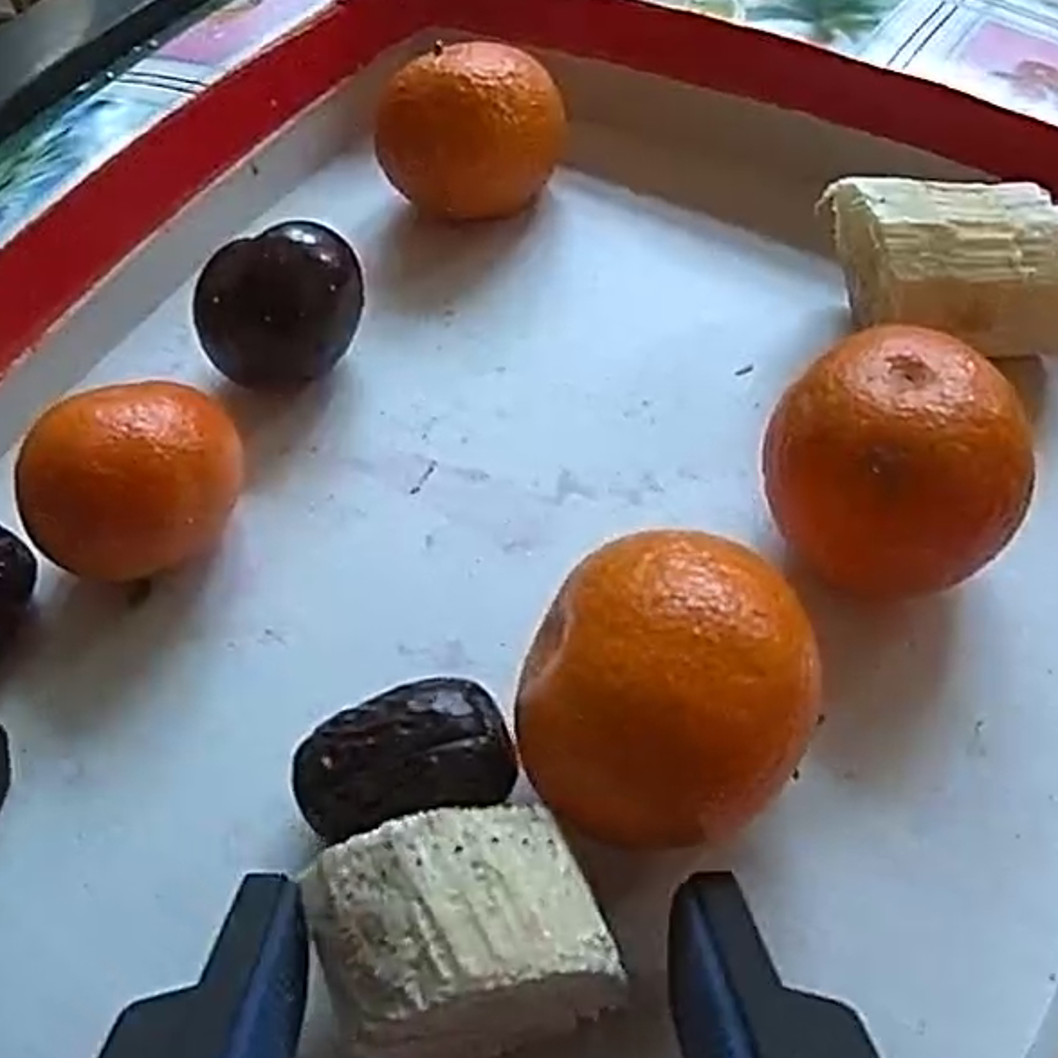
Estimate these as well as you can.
1. Compare the depth of the dark round fruit at (278, 300) and the orange at (669, 689); which is closer to the camera?
the orange
2. Does the orange at (669, 689) surpass 0.71 inches in width? Reply YES or NO.
YES
